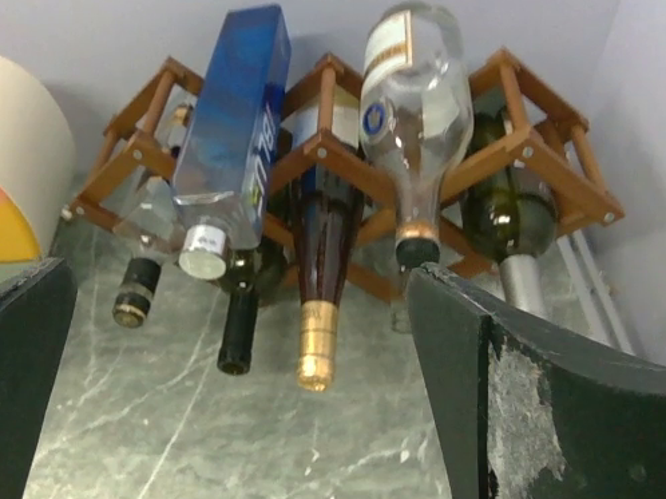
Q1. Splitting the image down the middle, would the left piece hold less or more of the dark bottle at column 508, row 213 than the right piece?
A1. less

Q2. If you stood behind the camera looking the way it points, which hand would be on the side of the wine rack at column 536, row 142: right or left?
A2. right

